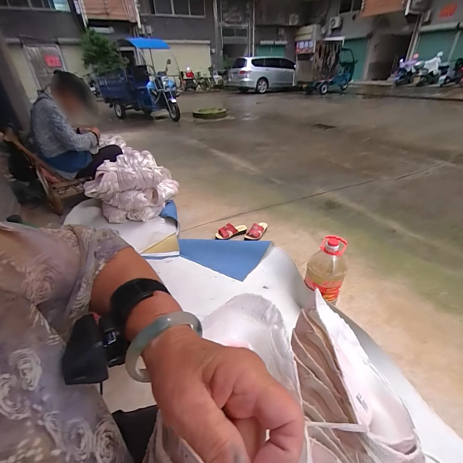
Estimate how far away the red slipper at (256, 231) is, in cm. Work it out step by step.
Edges: (264, 222), (248, 240)
Actual span parallel to the image plane ~ 15.4 cm
Span in pixels = sqrt((264 - 248)**2 + (240 - 222)**2) = 24 px
Focal length ~ 250 px
Distance = focal length * actual span / span in pixels = 250 * 15.4 / 24 = 160.4 cm
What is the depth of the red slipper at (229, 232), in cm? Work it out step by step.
Edges: (214, 237), (246, 226)
Actual span parallel to the image plane ~ 21.5 cm
Span in pixels = sqrt((246 - 214)**2 + (237 - 226)**2) = 34 px
Distance = focal length * actual span / span in pixels = 250 * 21.5 / 34 = 158.1 cm
